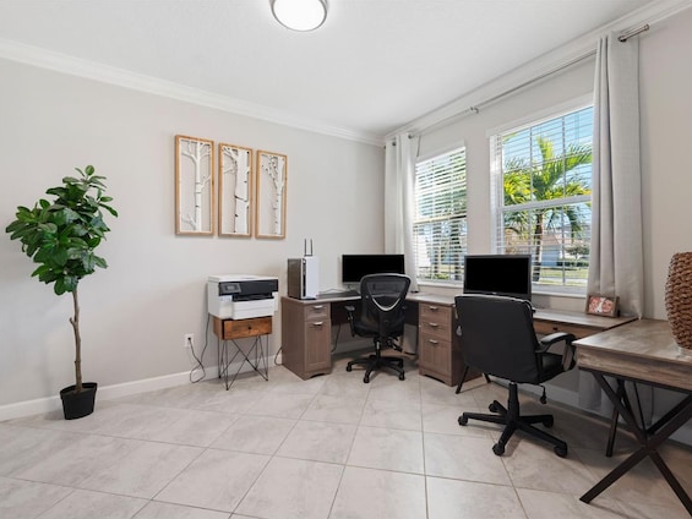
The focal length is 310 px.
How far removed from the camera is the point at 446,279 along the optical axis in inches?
146

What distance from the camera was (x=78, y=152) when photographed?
2.62 m

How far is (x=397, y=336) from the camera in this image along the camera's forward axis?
3083 mm

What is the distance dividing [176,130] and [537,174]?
11.2 feet

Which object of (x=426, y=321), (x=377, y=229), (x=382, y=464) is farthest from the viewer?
(x=377, y=229)

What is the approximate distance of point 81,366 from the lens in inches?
103

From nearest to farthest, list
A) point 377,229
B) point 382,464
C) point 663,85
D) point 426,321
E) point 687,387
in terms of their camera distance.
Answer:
point 687,387 < point 382,464 < point 663,85 < point 426,321 < point 377,229

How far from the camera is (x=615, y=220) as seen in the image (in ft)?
7.22

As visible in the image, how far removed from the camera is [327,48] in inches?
97.1

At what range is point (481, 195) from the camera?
10.6 feet

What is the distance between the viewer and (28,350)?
2435mm

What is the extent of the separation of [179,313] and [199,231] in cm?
82

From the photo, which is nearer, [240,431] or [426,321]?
[240,431]

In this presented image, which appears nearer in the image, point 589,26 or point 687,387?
point 687,387

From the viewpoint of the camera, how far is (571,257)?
2586mm

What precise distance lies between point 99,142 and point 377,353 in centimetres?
320

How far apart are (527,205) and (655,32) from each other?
4.49 feet

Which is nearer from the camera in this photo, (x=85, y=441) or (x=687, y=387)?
(x=687, y=387)

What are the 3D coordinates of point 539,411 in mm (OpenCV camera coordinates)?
(1511, 1191, 2424)

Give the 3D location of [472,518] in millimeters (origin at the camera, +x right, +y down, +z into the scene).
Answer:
(573, 1176, 1410)

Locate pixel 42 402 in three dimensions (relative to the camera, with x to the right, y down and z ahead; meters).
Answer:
(-2.39, 1.13, 2.46)

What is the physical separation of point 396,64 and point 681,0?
185 cm

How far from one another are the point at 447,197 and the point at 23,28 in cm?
390
